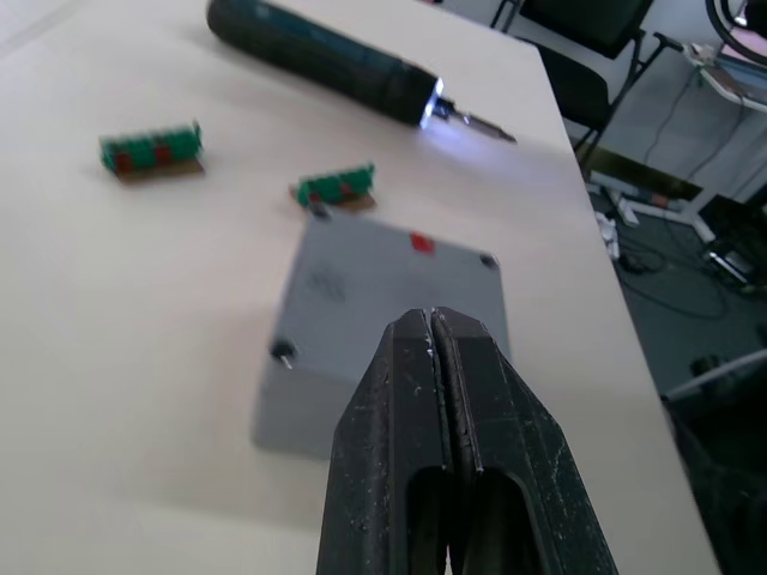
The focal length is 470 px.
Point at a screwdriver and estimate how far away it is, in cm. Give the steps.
Position in the image: (385, 83)
Endpoints: (352, 98), (373, 48)
Apparent span = sqrt((373 - 352)**2 + (98 - 48)**2) = 54 px
Real span ~ 3.5 cm
Distance from the camera = focal length * real span / apparent span = 470 * 3.5 / 54 = 30.5 cm
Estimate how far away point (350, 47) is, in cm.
31.5
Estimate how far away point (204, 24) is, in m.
0.338
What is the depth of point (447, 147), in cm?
32.6
